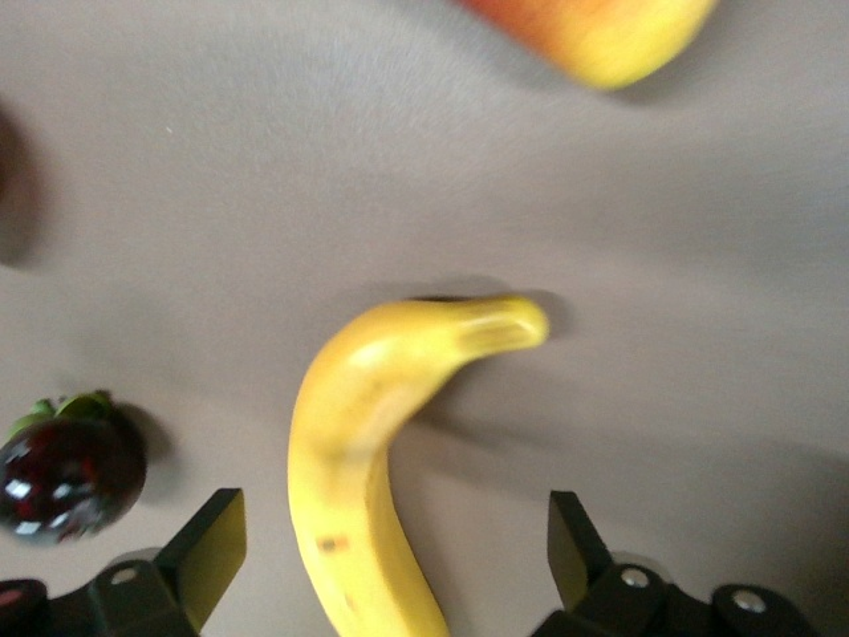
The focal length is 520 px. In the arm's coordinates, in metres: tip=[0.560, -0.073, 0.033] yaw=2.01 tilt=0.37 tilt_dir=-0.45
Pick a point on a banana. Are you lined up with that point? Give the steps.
Banana: at (360, 439)
Where the gripper would land: (434, 446)
Gap right in the image ≈ -0.014 m
Gap up in the image ≈ 0.021 m
Image right, in the arm's axes = (cos(yaw), sin(yaw)) = (cos(2.01), sin(2.01)) = (-0.425, 0.905)
Image up, in the arm's axes = (-sin(yaw), cos(yaw)) = (-0.905, -0.425)
Move = gap right × image right + gap up × image up = -0.014 × (-0.425, 0.905) + 0.021 × (-0.905, -0.425) = (-0.013, -0.022) m
Target = tip + move = (0.560, -0.073) + (-0.013, -0.022) = (0.547, -0.095) m
Length of the move = √((-0.013)² + (-0.022)²) = 0.026 m
Lined up (within 0.02 m)? 0.026 ≥ 0.02, so no
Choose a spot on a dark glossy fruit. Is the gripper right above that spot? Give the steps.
Dark glossy fruit: at (66, 470)
Where the gripper would land: (434, 446)
Gap right in the image ≈ -0.150 m
Gap up in the image ≈ -0.012 m
Image right, in the arm's axes = (cos(yaw), sin(yaw)) = (cos(2.01), sin(2.01)) = (-0.425, 0.905)
Image up, in the arm's axes = (-sin(yaw), cos(yaw)) = (-0.905, -0.425)
Move = gap right × image right + gap up × image up = -0.150 × (-0.425, 0.905) + (-0.012) × (-0.905, -0.425) = (0.075, -0.131) m
Target = tip + move = (0.560, -0.073) + (0.075, -0.131) = (0.635, -0.204) m
Length of the move = √(0.075² + (-0.131)²) = 0.151 m
Lined up (within 0.02 m)? 0.151 ≥ 0.02, so no
